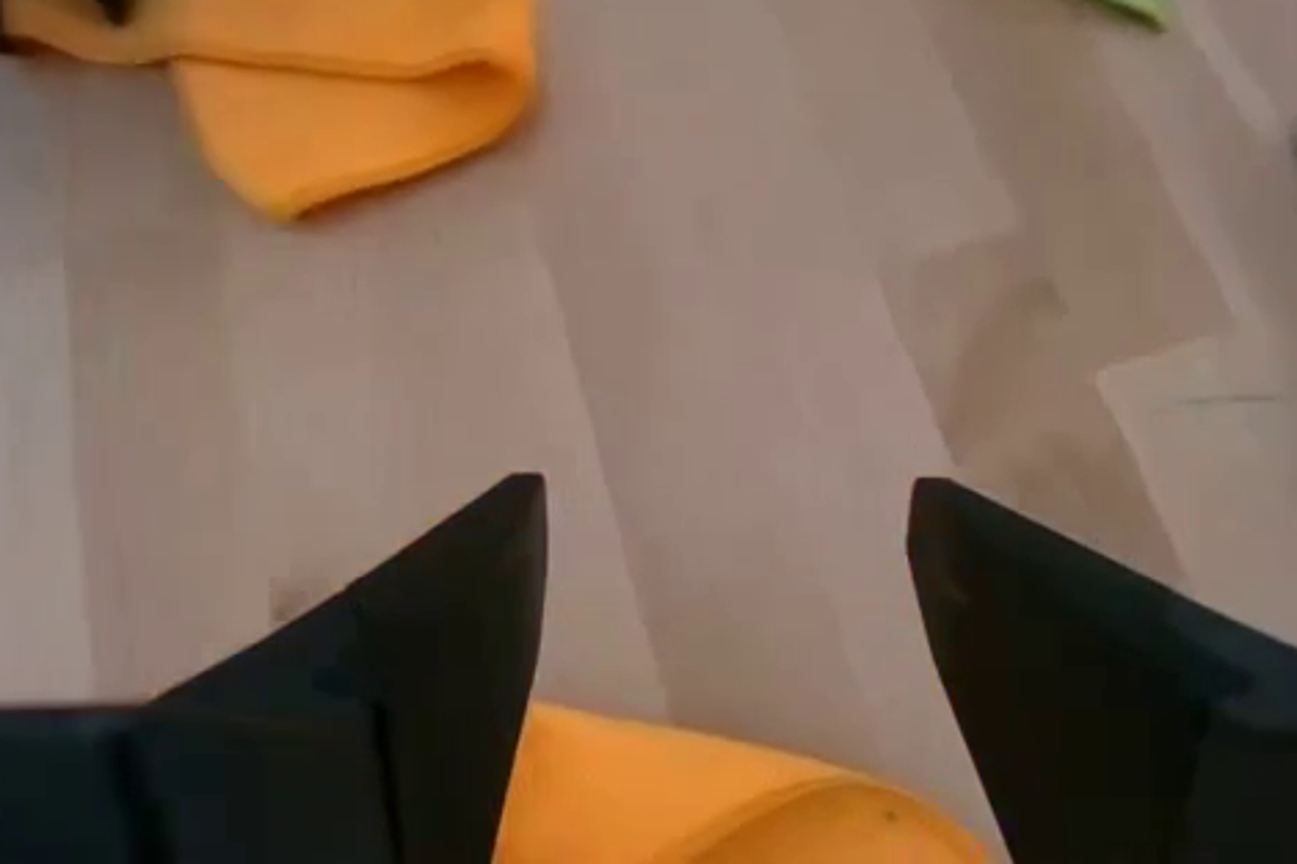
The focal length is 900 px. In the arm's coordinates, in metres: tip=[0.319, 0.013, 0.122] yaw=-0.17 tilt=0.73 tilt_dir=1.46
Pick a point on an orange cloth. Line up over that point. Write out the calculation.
Orange cloth: pixel (721, 810)
Going straight down, the gripper lands at: (732, 624)
Offset right in the picture ≈ -0.003 m
Offset up in the picture ≈ -0.042 m
Picture right, in the arm's axes = (cos(yaw), sin(yaw)) = (cos(-0.17), sin(-0.17)) = (0.986, -0.169)
Picture up, in the arm's axes = (-sin(yaw), cos(yaw)) = (0.169, 0.986)
Move = offset right * picture right + offset up * picture up = -0.003 * (0.986, -0.169) + (-0.042) * (0.169, 0.986) = (-0.010, -0.041) m
New position = tip + move = (0.319, 0.013) + (-0.010, -0.041) = (0.309, -0.028) m
Distance to move = sqrt((-0.010)^2 + (-0.041)^2) = 0.042 m
Lined up before the move (within 0.02 m)? 0.042 >= 0.02, so no
